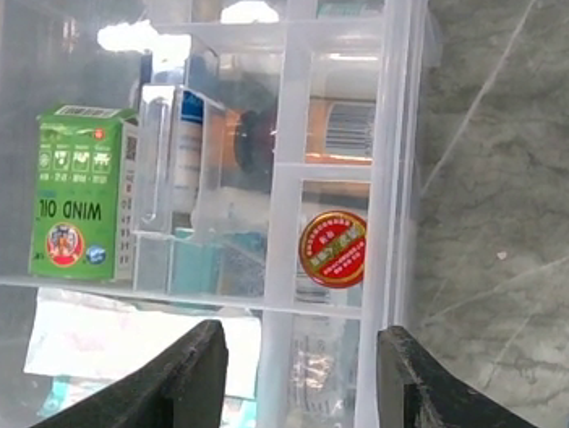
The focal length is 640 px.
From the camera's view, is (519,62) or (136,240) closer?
(136,240)

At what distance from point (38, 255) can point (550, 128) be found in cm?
23.0

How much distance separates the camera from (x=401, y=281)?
19.7cm

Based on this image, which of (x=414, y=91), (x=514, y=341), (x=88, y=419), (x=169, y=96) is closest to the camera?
(x=88, y=419)

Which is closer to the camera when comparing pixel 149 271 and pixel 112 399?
pixel 112 399

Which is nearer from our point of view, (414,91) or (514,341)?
(414,91)

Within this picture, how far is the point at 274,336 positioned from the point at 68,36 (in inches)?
6.42

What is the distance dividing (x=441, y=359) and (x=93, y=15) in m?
0.226

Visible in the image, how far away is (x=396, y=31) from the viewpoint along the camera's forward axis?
19.6cm

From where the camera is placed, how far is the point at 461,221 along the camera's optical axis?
0.306m

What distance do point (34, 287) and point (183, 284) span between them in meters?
0.062

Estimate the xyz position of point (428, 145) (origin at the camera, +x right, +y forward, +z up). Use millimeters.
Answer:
(71, 314, 34)

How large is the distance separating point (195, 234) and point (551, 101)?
18.2cm

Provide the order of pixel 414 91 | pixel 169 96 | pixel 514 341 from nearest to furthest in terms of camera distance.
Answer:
pixel 414 91
pixel 169 96
pixel 514 341

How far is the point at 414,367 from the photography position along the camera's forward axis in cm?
11.1

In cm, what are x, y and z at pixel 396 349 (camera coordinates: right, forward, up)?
(2.2, 12.5, -2.7)

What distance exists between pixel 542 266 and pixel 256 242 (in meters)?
0.141

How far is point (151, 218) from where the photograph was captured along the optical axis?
0.701ft

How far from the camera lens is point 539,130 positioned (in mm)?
299

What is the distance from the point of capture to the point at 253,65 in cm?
31.4

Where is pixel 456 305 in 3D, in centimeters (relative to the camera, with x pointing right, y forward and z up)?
(8.3, 30.3, -4.4)

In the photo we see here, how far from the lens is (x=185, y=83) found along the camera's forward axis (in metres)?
0.230

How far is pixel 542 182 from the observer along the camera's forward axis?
29.6cm
